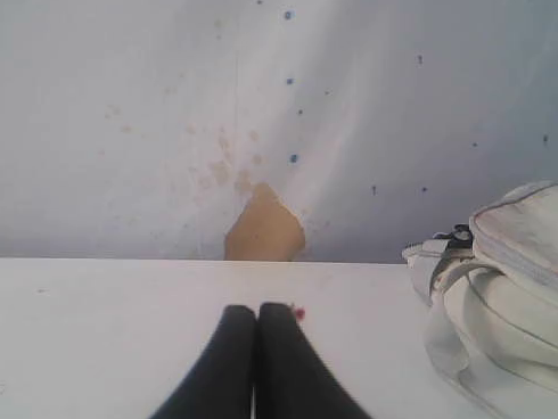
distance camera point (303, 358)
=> Close to 9.3 centimetres.
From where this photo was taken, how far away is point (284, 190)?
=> It's 79.1 centimetres away.
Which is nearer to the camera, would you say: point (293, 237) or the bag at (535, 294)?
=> I'd say the bag at (535, 294).
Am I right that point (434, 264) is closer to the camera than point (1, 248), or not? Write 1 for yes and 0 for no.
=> 1
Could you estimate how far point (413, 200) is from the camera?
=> Looks like 81.3 centimetres.
